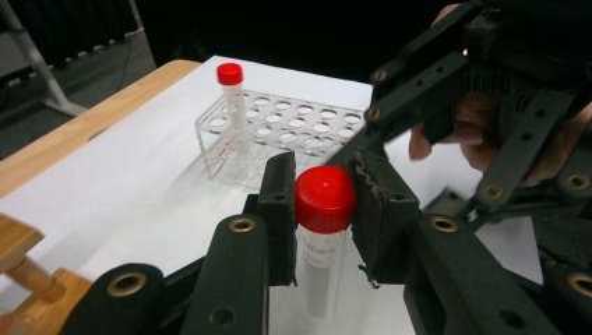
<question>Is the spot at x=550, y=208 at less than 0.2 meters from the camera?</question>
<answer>yes</answer>
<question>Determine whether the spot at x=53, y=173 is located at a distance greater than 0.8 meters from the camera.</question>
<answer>no</answer>
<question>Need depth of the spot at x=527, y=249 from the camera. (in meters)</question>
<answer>~0.266 meters</answer>
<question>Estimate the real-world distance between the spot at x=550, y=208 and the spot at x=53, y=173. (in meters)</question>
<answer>~0.430 meters</answer>
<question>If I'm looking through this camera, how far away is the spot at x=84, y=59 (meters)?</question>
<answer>~2.005 meters</answer>
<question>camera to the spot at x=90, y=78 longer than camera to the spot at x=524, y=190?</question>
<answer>yes</answer>
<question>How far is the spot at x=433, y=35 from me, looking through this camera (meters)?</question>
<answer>~0.145 meters</answer>
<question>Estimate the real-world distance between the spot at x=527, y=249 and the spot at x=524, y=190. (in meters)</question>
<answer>~0.212 meters</answer>
